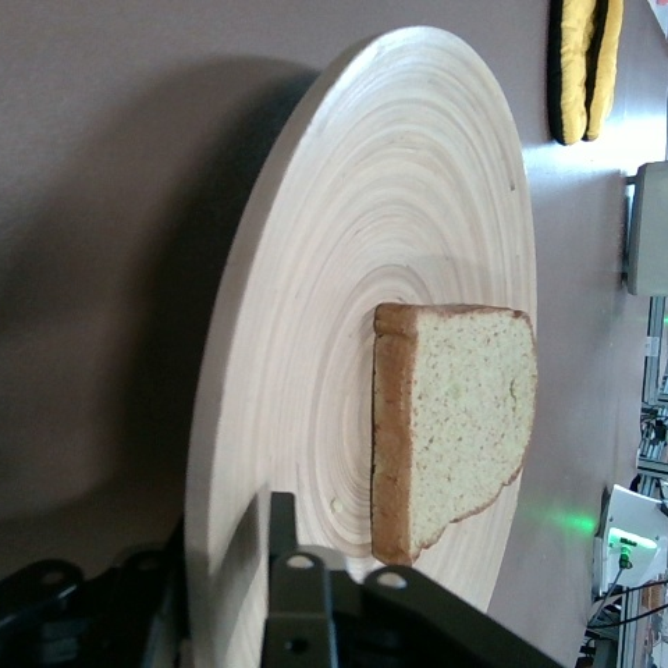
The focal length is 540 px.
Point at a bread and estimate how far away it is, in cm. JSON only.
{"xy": [459, 419], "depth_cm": 26.6}
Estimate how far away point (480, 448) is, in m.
0.284
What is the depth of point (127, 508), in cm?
16.3
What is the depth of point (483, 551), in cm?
32.0
